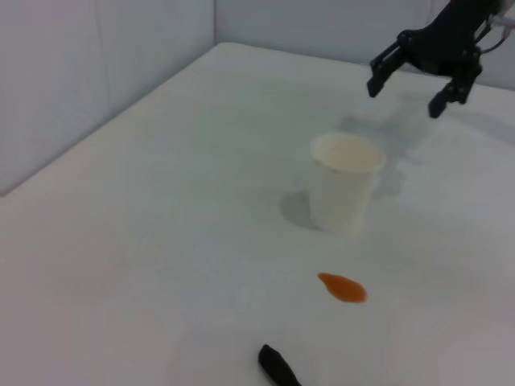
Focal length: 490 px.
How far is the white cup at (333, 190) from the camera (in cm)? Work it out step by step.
Real size ≈ 9.8 cm
Endpoints: (319, 228), (355, 135)
Size in pixels = sqrt((355 - 319)^2 + (228 - 135)^2) = 100 px
Distance = focal length * real size / size in pixels = 490 * 9.8 / 100 = 48.0 cm
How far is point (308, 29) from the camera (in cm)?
92.8
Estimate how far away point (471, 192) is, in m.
0.58
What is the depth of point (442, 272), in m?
0.46
